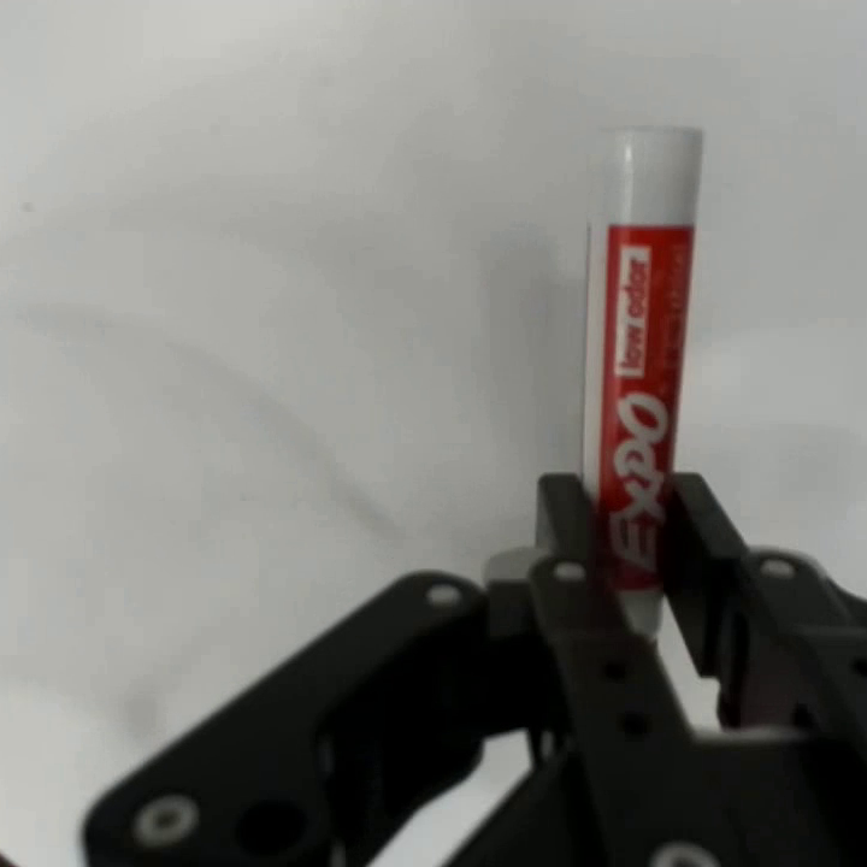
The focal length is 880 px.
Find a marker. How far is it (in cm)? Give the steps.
Position in the image: (647, 314)
Edge pixels: (585, 377), (680, 384)
Apparent size = √((680 - 585)² + (384 - 377)²) = 95 px
Real size ≈ 1.6 cm
Distance = focal length × real size / apparent size = 880 × 1.6 / 95 = 14.8 cm
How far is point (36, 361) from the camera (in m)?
0.23
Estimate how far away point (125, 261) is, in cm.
22.4
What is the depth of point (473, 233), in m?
0.23
